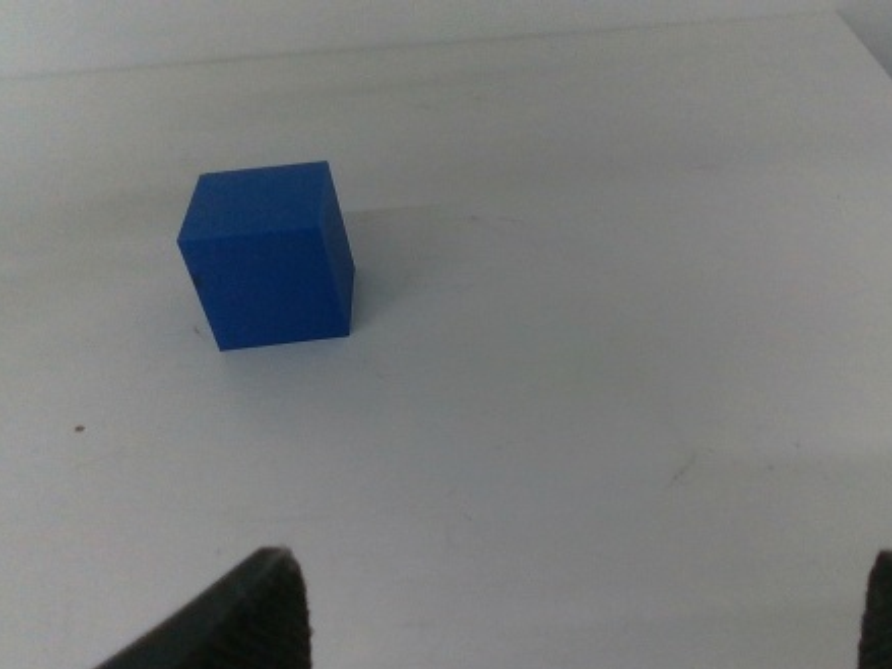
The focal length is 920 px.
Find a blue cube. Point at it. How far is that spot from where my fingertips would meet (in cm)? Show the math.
Where the fingertips would meet: at (590, 609), depth: about 11.9 cm
Blue cube: at (261, 240), depth: about 33.9 cm
Ahead = object depth - fingertip depth = 33.9 - 11.9 = 22.0 cm
Right of the fingertips: about -10.9 cm
Down from the fingertips: about -7.7 cm
Distance = sqrt(ahead^2 + right^2 + down^2) = sqrt(22.0^2 + (-10.9)^2 + (-7.7)^2) = 25.7 cm
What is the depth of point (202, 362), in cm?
36.5
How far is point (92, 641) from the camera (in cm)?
26.8
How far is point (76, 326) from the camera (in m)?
0.387
